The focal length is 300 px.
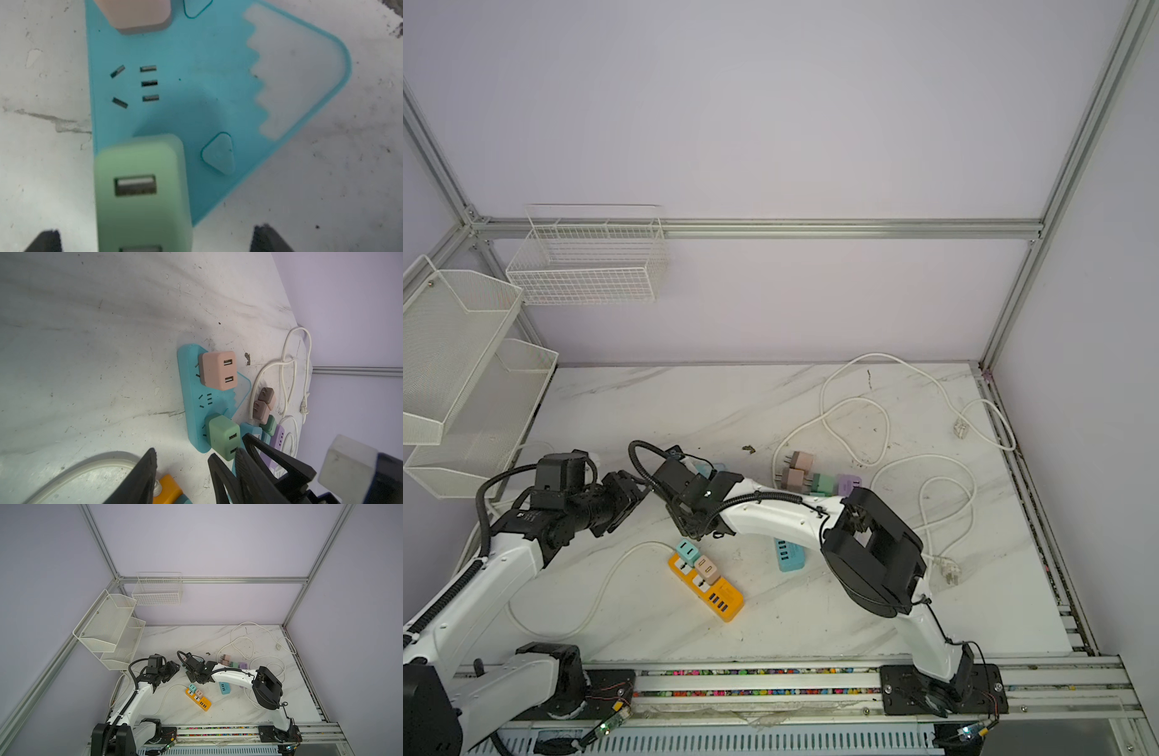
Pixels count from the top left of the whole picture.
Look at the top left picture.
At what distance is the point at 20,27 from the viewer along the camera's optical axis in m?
0.153

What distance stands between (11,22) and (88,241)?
0.120 m

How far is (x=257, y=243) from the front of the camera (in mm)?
95

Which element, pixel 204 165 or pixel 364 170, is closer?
pixel 204 165

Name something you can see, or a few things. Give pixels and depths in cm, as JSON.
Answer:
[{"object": "green plug", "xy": [142, 217], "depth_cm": 9.0}, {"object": "teal triangular socket", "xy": [193, 77], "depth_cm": 13.5}]

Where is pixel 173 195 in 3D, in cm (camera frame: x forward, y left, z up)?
(9.0, 0.9, -1.8)

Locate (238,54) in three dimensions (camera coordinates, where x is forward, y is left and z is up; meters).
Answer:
(0.136, -0.015, 0.030)

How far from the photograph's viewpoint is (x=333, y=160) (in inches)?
7.56

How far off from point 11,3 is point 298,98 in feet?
0.520

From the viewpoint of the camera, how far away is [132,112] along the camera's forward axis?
0.442 ft

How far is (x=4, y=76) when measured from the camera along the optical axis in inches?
5.95

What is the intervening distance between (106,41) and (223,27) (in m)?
0.054

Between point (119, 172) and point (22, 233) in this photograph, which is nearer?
point (119, 172)

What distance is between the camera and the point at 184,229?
9.4 centimetres

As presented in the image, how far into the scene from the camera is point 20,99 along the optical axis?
0.503ft

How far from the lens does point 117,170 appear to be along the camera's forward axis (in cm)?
9.0

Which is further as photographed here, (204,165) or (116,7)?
(204,165)

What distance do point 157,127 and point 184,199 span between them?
4.2cm
